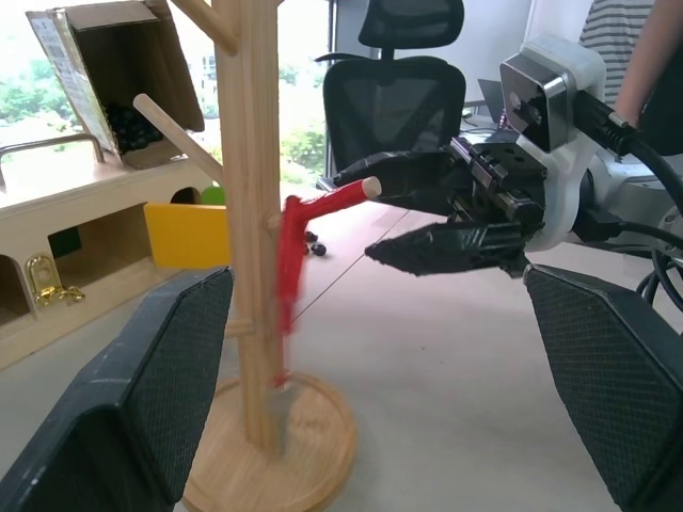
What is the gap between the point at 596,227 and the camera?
0.786 feet

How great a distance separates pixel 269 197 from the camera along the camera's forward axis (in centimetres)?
19.7

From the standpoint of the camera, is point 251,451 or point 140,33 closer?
point 251,451

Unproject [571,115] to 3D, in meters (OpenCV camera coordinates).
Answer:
(0.112, -0.069, 0.203)

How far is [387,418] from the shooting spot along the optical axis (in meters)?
0.32

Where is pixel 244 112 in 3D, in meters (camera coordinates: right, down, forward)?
(-0.040, -0.062, 0.177)

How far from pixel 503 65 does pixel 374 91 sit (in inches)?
42.60

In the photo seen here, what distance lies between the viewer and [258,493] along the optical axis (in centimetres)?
24.9

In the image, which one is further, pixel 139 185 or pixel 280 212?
pixel 139 185

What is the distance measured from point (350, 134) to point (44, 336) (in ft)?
3.43

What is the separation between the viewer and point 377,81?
1.22 m

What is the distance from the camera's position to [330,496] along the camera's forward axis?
0.827 feet

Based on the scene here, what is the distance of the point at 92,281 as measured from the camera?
0.43m

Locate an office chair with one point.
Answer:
[395,74]

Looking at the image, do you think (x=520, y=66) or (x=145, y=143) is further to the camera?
(x=145, y=143)

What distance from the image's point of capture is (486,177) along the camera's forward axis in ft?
0.76

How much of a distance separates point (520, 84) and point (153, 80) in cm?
39.6

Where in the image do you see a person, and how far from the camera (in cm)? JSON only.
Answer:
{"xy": [639, 43], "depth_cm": 101.3}

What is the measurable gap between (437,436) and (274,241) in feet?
0.65
